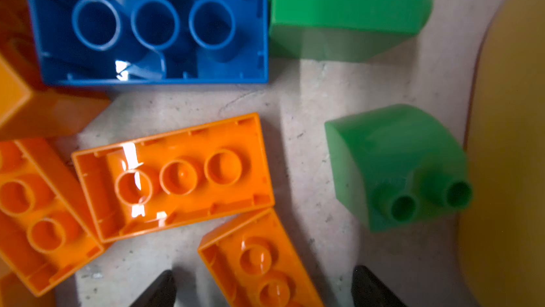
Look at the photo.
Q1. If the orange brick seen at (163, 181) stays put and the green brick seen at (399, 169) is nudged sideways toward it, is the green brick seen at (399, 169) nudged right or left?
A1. Left.

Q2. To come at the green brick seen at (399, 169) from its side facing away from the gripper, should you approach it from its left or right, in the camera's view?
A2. Right.

